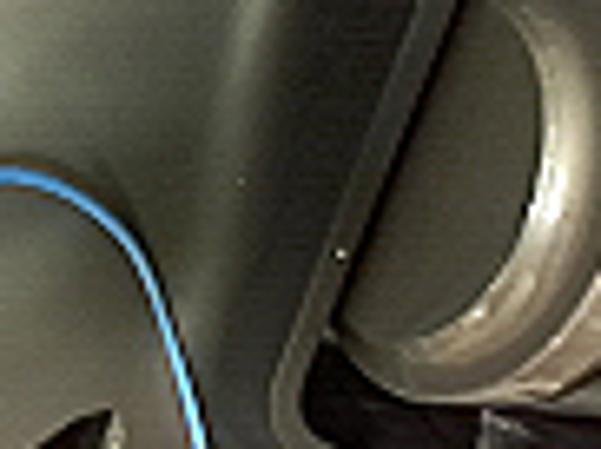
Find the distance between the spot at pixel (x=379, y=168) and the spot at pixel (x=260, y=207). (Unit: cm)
4 cm

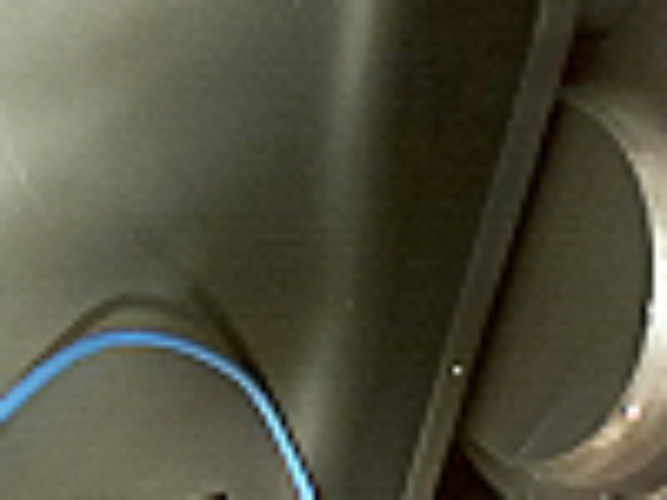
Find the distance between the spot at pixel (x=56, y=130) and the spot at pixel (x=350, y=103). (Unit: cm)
8 cm

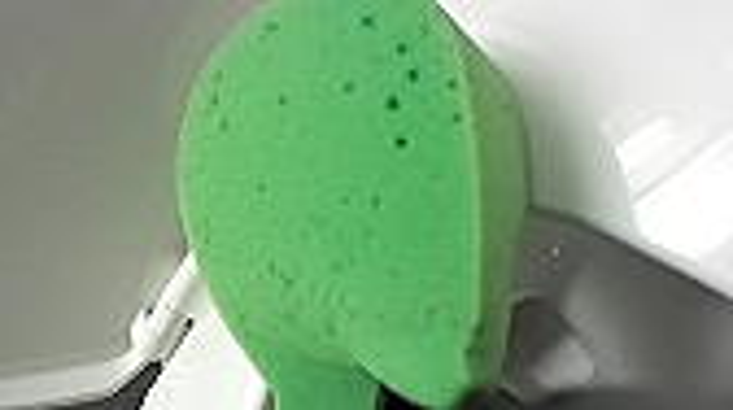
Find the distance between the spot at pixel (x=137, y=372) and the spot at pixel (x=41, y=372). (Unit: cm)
5 cm

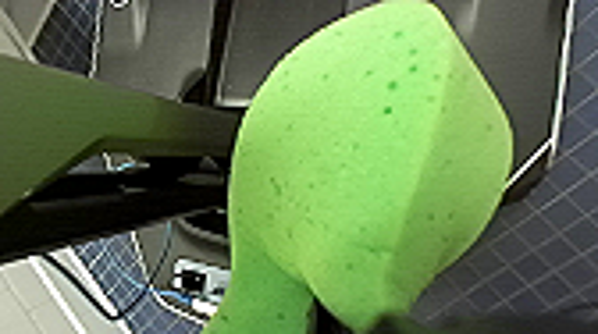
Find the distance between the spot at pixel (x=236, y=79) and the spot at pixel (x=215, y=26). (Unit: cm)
8 cm

